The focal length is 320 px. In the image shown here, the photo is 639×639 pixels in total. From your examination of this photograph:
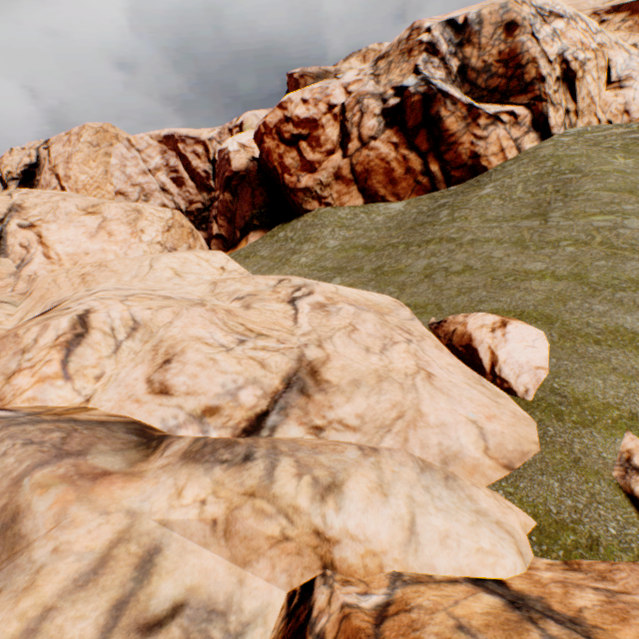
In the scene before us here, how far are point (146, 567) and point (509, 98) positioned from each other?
35863 millimetres

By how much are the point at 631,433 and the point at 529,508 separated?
8.67 ft

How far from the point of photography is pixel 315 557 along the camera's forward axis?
13.3ft

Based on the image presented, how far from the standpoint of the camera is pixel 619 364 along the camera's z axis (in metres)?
7.49

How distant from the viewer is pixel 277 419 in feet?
23.1

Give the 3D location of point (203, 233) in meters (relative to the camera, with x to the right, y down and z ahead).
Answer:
(-19.02, -14.12, 52.25)

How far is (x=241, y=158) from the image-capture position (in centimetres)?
3806

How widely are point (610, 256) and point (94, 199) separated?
117 ft

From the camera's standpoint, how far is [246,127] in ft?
150

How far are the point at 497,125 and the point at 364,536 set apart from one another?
31.7 m

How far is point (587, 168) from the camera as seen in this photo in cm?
1942

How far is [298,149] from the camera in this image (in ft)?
104

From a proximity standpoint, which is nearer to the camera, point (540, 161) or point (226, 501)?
point (226, 501)

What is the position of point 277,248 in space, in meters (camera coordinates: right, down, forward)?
(-3.74, -6.28, 28.12)

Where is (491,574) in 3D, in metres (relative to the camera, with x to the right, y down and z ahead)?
(2.14, 3.16, 3.96)

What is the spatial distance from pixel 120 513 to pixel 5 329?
14570mm

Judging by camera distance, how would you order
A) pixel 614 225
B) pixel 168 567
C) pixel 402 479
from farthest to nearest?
1. pixel 614 225
2. pixel 402 479
3. pixel 168 567

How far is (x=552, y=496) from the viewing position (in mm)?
5398

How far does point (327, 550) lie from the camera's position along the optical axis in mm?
4066

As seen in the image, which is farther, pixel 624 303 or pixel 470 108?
pixel 470 108

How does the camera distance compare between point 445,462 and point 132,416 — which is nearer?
point 445,462

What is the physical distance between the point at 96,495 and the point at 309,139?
3300cm

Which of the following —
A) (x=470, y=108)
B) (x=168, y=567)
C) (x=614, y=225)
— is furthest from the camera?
(x=470, y=108)
